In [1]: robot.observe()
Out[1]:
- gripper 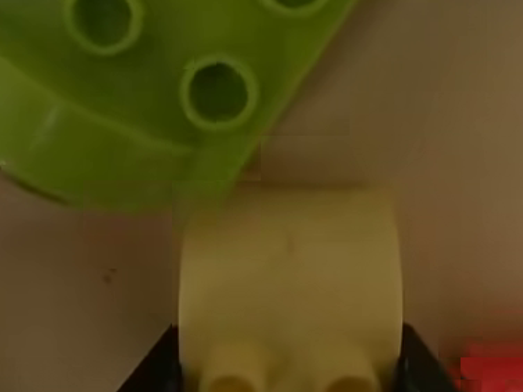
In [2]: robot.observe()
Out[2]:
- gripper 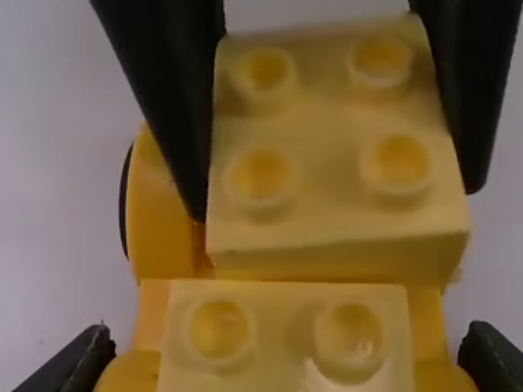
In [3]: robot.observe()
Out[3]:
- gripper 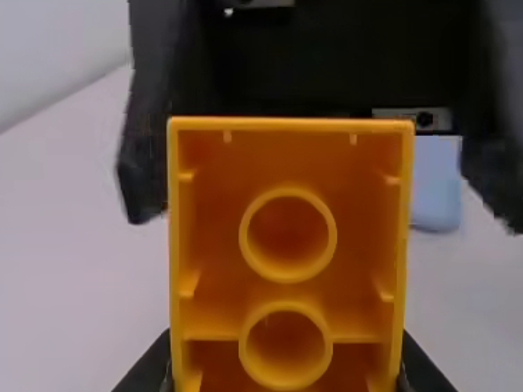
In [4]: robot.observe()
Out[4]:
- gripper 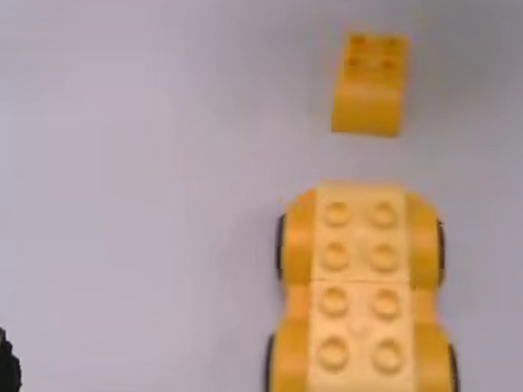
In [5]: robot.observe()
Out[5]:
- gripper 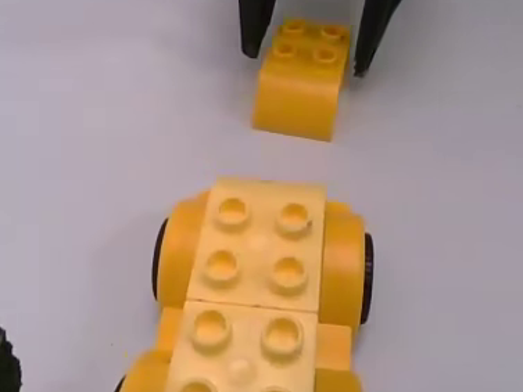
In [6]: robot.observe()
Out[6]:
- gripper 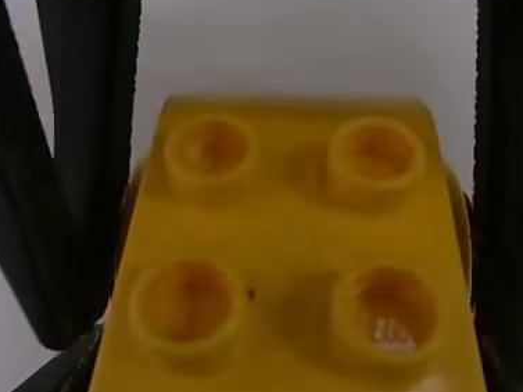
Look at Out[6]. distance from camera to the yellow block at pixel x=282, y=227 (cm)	5.9
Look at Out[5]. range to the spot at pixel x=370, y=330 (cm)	16.6
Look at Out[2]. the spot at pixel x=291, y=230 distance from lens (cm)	6.8
